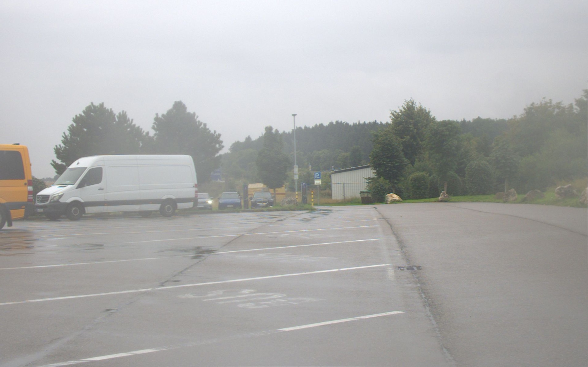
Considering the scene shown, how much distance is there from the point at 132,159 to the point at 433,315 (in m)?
33.1

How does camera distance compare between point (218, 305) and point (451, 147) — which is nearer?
point (218, 305)

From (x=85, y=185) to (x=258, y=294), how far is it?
97.4 feet

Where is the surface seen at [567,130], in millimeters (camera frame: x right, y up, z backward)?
(19816, 3534, -75473)

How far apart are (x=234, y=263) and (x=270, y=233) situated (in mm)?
6888

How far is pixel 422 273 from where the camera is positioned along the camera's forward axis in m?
14.1

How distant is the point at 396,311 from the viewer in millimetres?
10582

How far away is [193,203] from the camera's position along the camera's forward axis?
4400 cm

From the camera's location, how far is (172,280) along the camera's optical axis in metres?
13.6

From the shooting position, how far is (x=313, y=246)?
1883cm

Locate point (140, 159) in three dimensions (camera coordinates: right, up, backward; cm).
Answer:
(-617, 82, -4255)

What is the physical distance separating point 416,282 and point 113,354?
18.2ft

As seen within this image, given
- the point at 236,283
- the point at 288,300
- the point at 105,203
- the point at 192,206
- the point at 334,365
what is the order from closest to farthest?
the point at 334,365, the point at 288,300, the point at 236,283, the point at 105,203, the point at 192,206

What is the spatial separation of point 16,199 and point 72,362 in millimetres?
20282

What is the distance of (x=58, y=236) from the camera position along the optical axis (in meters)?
23.1

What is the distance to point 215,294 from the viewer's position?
12240mm

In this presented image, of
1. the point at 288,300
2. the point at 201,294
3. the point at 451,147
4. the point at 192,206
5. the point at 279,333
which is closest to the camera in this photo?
the point at 279,333

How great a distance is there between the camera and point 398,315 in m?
9.99

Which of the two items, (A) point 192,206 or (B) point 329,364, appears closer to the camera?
(B) point 329,364

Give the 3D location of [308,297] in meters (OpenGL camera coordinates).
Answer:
(0.18, -1.31, -11.78)

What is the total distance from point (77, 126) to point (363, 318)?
131 feet

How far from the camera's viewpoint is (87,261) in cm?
1631

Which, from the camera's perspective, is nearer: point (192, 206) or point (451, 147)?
point (192, 206)
